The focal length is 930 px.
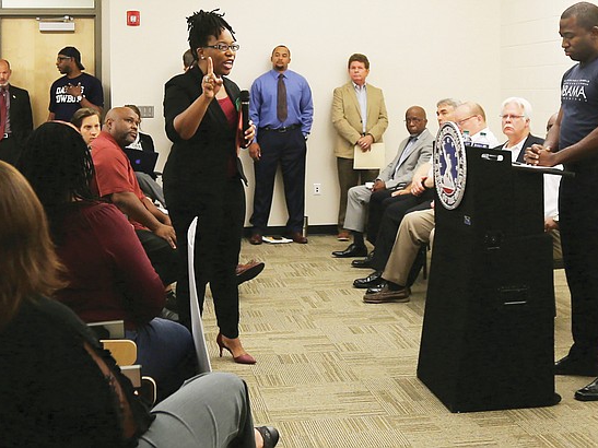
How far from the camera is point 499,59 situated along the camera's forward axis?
9.01 meters

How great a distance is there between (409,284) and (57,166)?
3.73 m

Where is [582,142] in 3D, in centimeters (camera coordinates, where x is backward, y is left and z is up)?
(-381, -117, 34)

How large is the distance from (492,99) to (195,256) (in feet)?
18.4

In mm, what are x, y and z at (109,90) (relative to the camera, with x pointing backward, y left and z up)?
(-8829, 1790, 1268)

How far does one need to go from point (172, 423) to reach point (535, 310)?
216 centimetres

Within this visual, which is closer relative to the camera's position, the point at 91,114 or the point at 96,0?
the point at 91,114

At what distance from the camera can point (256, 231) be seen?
27.6ft

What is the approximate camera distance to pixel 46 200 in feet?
8.46

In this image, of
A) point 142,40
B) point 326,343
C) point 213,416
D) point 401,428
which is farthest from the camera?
point 142,40

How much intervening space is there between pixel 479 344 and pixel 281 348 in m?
1.40

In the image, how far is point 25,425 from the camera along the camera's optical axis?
1.69 meters

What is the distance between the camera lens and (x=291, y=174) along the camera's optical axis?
8.51 meters

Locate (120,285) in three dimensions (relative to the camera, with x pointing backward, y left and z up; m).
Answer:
(-2.76, 0.53, -0.18)

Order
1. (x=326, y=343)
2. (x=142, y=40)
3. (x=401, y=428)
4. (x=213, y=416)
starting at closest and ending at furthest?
1. (x=213, y=416)
2. (x=401, y=428)
3. (x=326, y=343)
4. (x=142, y=40)

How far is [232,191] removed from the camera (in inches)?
162

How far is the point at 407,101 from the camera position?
29.2 ft

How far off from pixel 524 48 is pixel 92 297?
646 centimetres

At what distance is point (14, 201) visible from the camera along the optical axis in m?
1.70

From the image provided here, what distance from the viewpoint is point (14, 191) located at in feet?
5.60

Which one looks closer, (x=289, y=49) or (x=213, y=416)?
(x=213, y=416)

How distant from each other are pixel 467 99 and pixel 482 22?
0.76 meters

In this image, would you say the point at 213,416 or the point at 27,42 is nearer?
the point at 213,416
